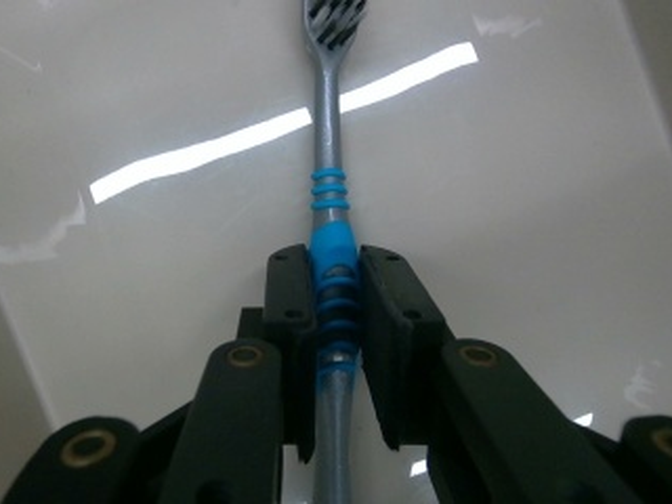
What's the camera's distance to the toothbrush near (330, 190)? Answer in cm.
~9.3 centimeters
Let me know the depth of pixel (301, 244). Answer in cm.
~11.3 centimeters
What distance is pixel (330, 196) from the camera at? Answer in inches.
~3.7 inches
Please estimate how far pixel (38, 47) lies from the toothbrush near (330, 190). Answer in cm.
~8.4 centimeters
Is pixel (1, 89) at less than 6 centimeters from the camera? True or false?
False
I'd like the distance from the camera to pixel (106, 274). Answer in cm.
~11.2 centimeters
